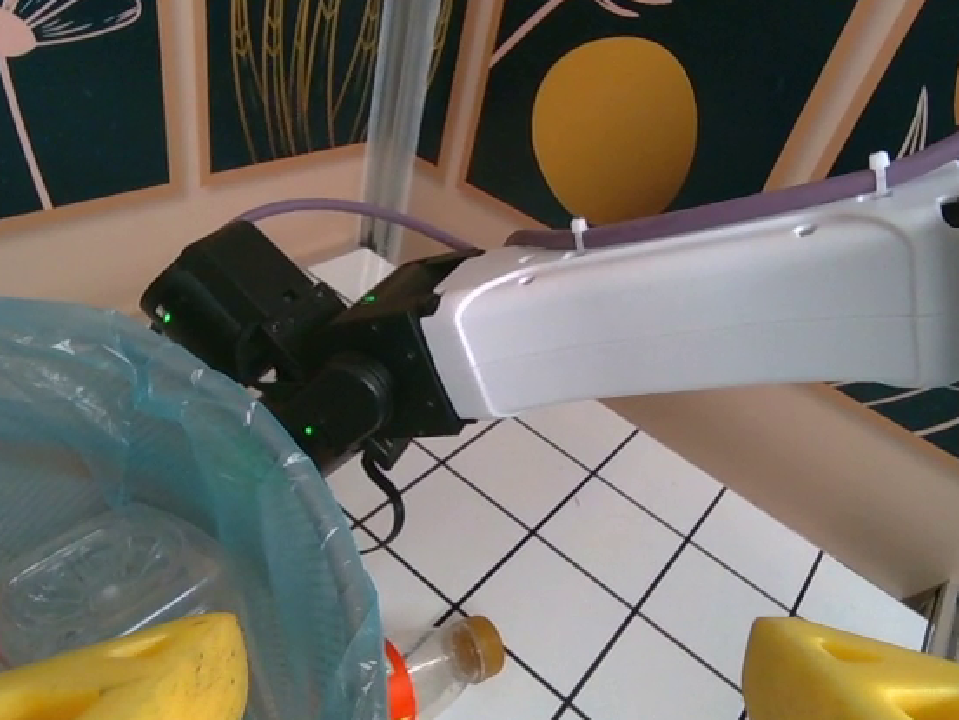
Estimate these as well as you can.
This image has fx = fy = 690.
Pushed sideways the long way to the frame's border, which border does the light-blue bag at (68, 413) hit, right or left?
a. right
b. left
a.
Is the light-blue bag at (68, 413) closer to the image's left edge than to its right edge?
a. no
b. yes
b.
